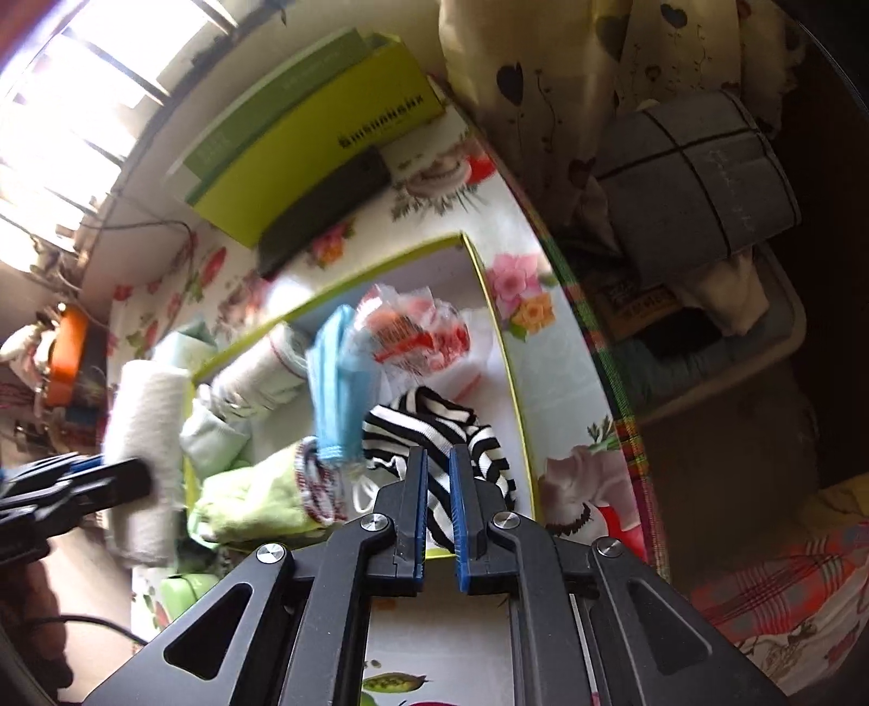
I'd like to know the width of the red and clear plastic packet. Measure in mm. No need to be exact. About 40 mm, judging by the image.
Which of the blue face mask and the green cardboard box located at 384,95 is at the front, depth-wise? The blue face mask, I think.
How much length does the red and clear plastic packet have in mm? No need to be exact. It comes to about 57 mm.
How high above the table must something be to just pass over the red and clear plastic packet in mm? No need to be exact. Its top is 52 mm up.
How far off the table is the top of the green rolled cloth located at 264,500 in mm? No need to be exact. It reaches 57 mm.
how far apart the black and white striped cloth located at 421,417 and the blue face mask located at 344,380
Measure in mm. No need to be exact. About 46 mm, straight-line.
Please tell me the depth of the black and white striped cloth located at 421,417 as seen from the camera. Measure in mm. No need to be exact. Its depth is about 149 mm.
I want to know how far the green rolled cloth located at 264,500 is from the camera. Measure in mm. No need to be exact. Somewhere near 165 mm.
